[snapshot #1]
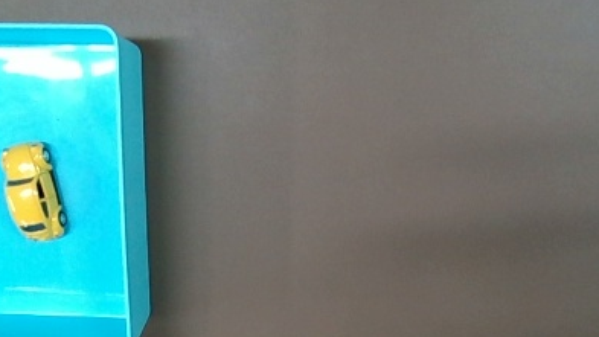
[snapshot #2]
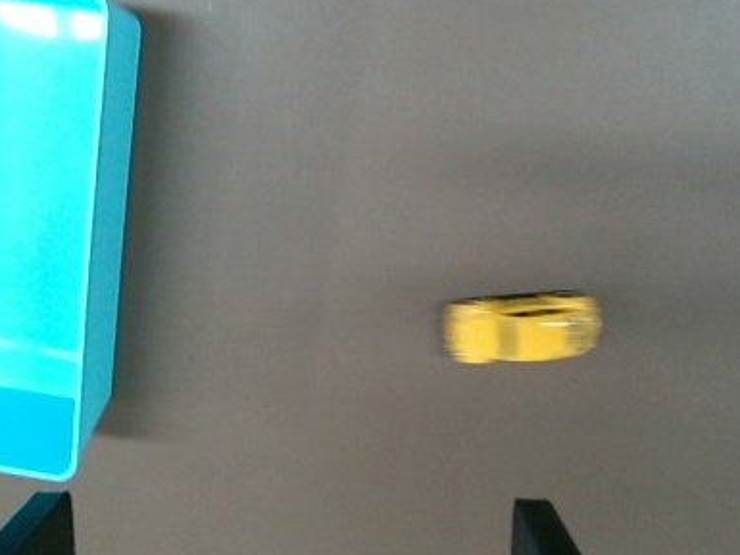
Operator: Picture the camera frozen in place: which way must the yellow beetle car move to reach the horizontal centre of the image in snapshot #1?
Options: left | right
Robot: right
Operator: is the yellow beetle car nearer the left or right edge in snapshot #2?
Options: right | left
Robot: right
